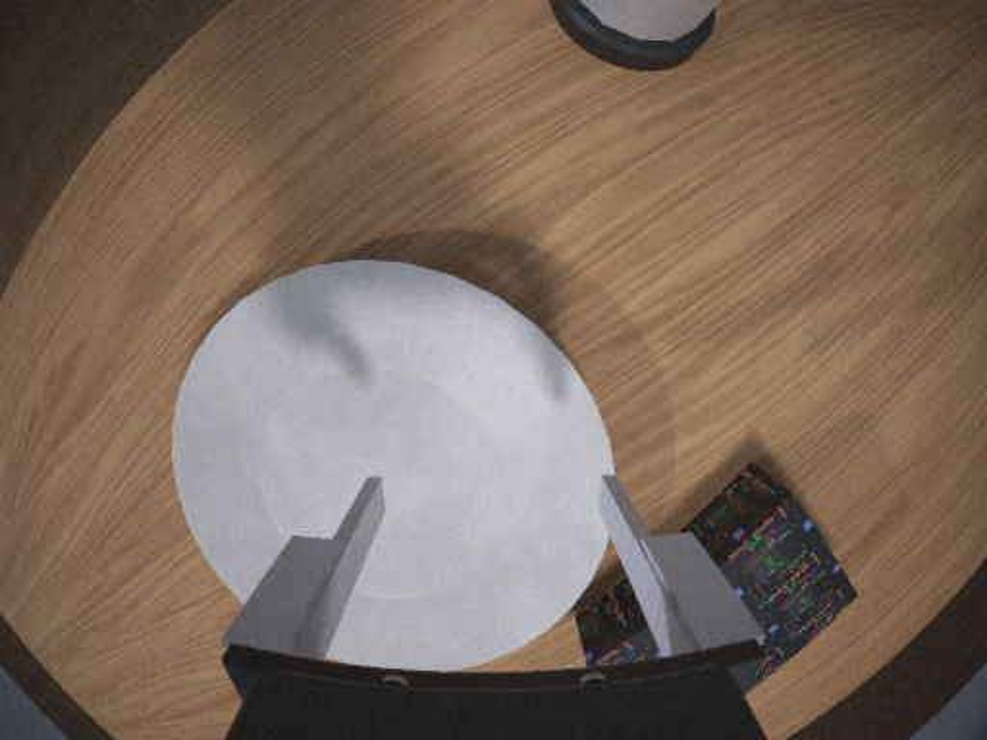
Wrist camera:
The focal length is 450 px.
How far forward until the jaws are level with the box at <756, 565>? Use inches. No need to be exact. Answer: 1 in
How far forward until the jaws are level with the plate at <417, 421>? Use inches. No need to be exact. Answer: 3 in
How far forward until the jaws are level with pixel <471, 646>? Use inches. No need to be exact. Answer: 2 in
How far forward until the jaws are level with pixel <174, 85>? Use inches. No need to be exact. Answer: 3 in
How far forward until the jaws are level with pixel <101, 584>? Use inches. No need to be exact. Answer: 3 in
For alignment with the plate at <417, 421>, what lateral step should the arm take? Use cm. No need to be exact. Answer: left 4 cm
